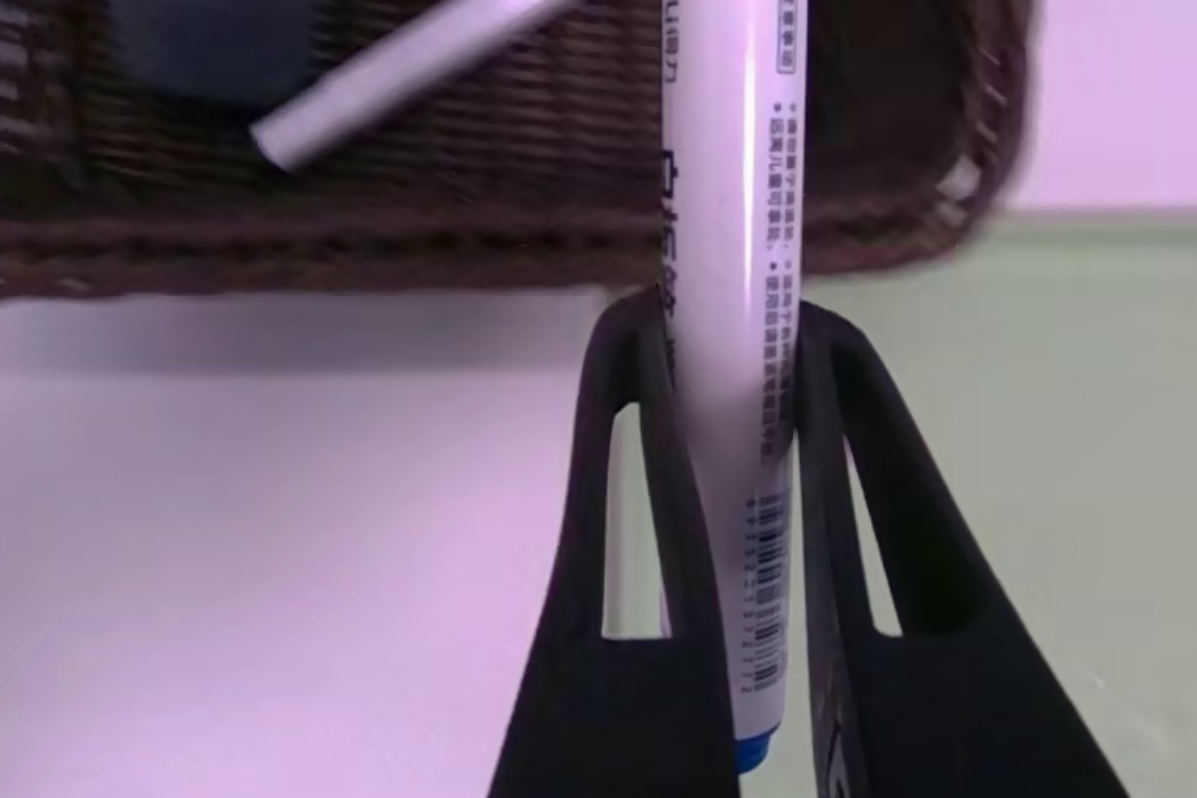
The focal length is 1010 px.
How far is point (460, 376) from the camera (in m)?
0.31
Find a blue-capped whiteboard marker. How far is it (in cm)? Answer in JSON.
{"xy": [736, 379], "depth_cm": 10.6}
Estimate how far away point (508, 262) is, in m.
0.21
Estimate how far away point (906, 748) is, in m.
0.06
